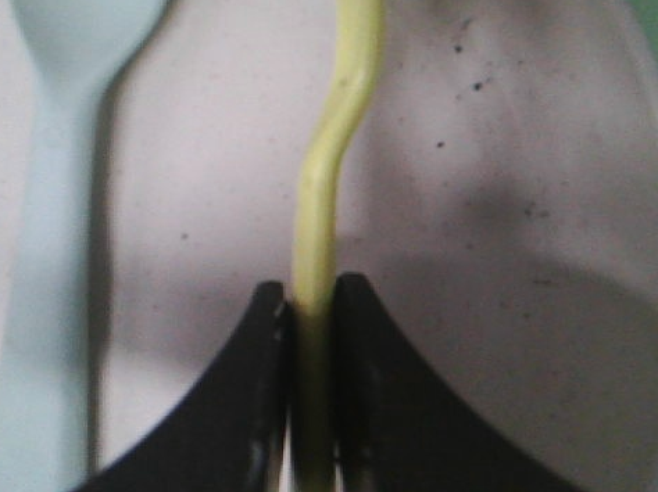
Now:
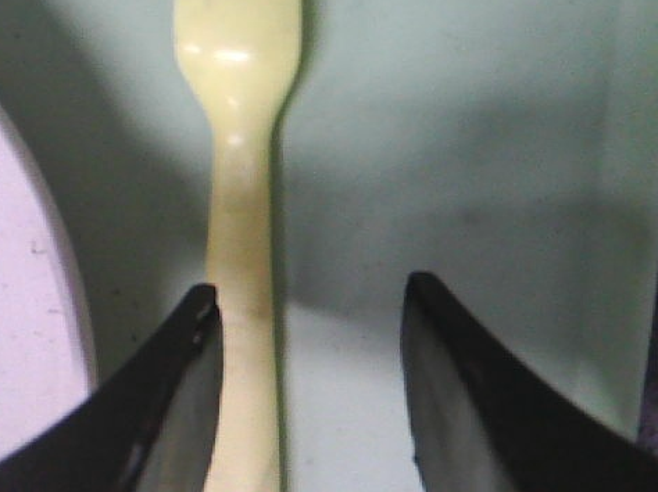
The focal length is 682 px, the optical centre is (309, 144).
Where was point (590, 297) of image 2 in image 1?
out of view
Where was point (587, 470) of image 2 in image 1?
on the gripper
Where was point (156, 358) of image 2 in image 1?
on the gripper
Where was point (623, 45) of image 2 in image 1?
out of view
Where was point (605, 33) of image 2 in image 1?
out of view
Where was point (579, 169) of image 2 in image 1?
out of view
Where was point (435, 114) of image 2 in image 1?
out of view
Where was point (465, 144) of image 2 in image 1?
out of view
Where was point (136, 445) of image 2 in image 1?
on the gripper
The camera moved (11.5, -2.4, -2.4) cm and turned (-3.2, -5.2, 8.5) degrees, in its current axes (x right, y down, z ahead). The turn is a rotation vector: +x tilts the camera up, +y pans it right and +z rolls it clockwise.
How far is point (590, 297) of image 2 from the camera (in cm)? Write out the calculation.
Same point in image 1: out of view, so can't triangulate
Depth by eye ~ 13.6 cm
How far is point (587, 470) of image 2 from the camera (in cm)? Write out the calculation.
Same point in image 1: it moves with the camera, so can't triangulate
Depth by eye ~ 6.3 cm
